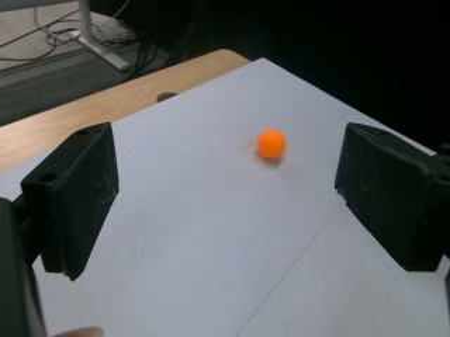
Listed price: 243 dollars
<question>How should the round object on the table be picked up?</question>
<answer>Close the fingers gently around its middle from both sides so that it doesn't roll away.</answer>
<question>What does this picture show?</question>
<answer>Two dark gripper fingers are held open above a white-covered table with a small orange ball on it, and some cables lie on the floor in the background.</answer>
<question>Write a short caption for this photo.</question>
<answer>An open black gripper reaches toward a small orange ball on a white surface.</answer>
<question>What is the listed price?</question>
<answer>The listed price is 243 dollars.</answer>
<question>Quick check: width of the ball located at column 272, row 143? (Unit: cm)</question>
<answer>around 4.0 cm</answer>
